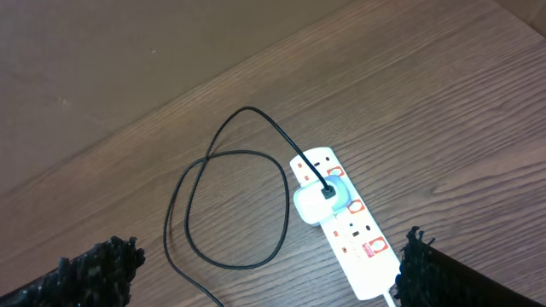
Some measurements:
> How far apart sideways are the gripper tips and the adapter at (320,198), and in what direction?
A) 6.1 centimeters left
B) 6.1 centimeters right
B)
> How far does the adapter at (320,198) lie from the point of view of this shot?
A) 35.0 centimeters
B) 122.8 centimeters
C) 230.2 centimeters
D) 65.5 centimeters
A)
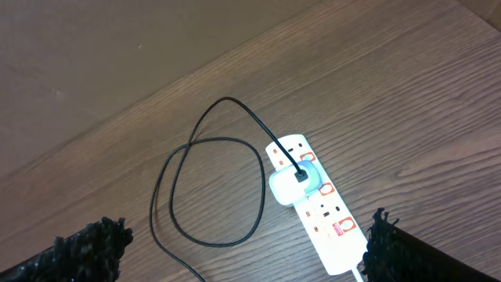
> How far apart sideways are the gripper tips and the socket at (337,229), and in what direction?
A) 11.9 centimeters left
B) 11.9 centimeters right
B)
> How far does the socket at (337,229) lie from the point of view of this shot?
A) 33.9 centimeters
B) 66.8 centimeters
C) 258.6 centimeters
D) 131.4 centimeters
A)
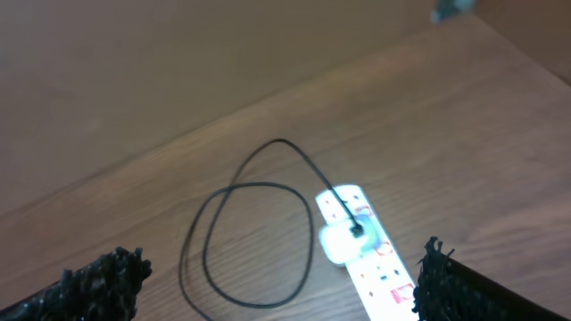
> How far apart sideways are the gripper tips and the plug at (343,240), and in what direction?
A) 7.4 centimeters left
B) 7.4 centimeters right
B)
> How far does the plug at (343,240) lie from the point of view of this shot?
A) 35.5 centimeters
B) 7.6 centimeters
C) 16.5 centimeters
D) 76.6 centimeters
A)
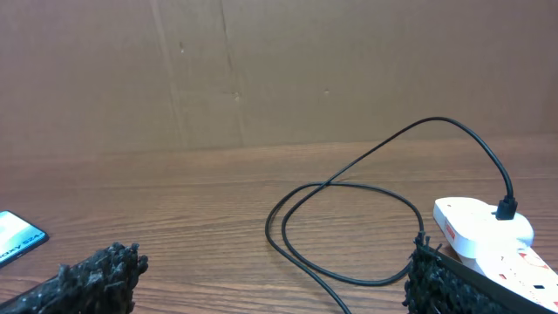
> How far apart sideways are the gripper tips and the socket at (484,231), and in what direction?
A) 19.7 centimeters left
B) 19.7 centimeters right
B)
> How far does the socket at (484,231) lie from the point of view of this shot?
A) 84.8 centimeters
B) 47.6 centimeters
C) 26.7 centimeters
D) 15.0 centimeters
C)
